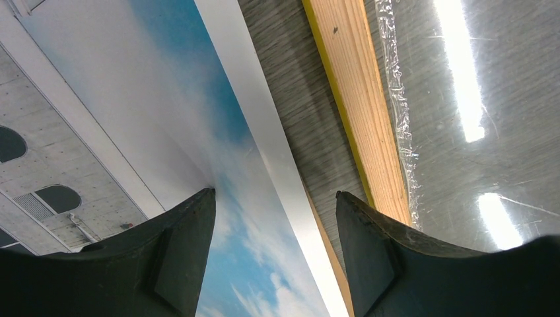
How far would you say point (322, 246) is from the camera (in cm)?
18.5

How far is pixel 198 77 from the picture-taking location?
4.65 inches

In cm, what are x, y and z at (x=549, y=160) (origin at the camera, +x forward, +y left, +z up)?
(16.4, -15.7, 0.0)

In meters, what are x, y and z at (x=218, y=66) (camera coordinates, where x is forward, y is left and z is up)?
(0.116, 0.025, 0.038)

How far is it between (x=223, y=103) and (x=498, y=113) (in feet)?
0.450

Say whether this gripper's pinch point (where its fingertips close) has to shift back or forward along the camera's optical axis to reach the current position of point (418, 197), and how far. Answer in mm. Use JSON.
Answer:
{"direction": "forward", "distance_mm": 21}

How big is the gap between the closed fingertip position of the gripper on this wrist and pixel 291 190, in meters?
0.012

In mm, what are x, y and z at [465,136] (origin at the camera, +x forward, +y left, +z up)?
(149, -98, 13)

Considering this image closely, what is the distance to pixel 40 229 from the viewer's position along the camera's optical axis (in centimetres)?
15.6

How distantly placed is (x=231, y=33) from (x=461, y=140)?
128 mm

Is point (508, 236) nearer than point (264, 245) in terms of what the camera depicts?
No

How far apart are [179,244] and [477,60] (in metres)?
0.145

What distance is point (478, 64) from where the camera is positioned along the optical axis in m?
0.127

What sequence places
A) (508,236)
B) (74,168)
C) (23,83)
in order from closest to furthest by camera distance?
(23,83)
(74,168)
(508,236)

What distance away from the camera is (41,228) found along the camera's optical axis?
15.6cm

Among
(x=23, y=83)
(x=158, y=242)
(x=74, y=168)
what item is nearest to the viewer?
(x=158, y=242)

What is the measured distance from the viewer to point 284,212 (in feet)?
0.544

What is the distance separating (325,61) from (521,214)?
0.177m

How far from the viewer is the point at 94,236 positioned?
16.3 centimetres

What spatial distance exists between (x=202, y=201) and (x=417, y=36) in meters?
0.114

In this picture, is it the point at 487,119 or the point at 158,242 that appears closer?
the point at 158,242

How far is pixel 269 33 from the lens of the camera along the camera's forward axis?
0.112 metres

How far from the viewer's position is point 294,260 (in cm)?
19.1

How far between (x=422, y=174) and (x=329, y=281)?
0.341ft

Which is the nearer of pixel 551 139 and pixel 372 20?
pixel 372 20

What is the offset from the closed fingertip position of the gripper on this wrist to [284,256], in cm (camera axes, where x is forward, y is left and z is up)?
(3.9, -0.5, -4.6)

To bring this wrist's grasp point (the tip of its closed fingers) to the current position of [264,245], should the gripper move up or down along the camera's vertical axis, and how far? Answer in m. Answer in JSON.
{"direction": "down", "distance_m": 0.036}
